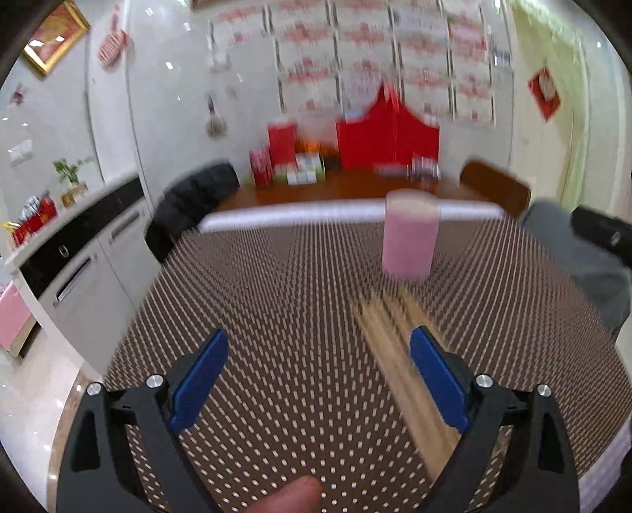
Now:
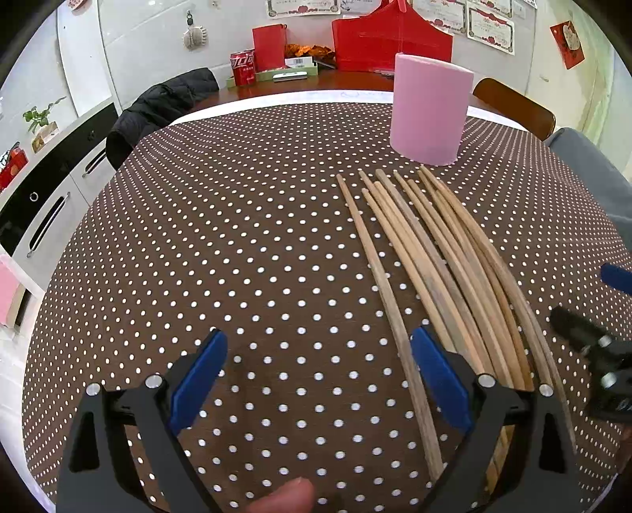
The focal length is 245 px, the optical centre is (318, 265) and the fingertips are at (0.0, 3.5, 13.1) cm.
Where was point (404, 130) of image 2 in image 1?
[392, 261]
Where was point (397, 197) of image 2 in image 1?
[384, 316]
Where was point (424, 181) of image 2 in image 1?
[403, 298]
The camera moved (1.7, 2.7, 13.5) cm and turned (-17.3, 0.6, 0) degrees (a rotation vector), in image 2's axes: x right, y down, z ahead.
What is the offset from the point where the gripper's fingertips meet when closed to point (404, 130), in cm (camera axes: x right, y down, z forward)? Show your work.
In image 1: (392, 261)
Lens distortion: too large to triangulate
Estimated depth ≈ 23.8 cm
Right of the camera ≈ 9.9 cm
Down from the camera ≈ -15.5 cm
From the fingertips = (right, down, depth) - fingertips = (9.9, -15.5, 23.8) - (0.0, 3.5, 13.1) = (9.9, -19.0, 10.7) cm
Between the fingers? no
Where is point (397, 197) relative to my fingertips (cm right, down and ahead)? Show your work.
In image 1: (384, 316)
Lens distortion: too large to triangulate
Estimated depth ≈ 20.7 cm
Right of the camera ≈ 7.2 cm
Down from the camera ≈ -6.1 cm
From the fingertips = (right, down, depth) - fingertips = (7.2, -6.1, 20.7) - (0.0, 3.5, 13.1) = (7.2, -9.6, 7.6) cm
Between the fingers? no
